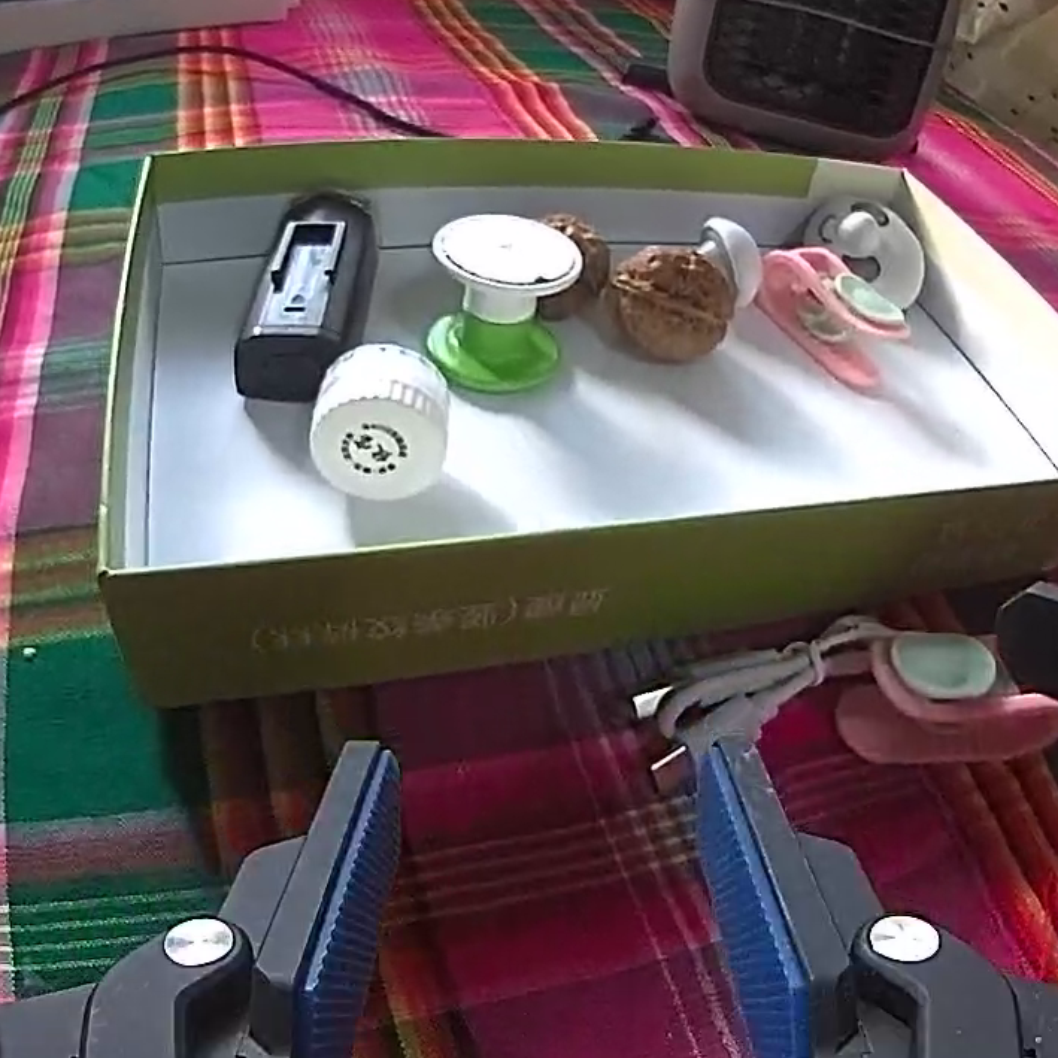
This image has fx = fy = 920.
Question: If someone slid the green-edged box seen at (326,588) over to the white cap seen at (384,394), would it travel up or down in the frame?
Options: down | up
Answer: up

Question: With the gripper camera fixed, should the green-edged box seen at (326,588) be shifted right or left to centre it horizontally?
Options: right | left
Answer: right

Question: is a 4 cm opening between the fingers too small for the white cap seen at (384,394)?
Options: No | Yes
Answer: No

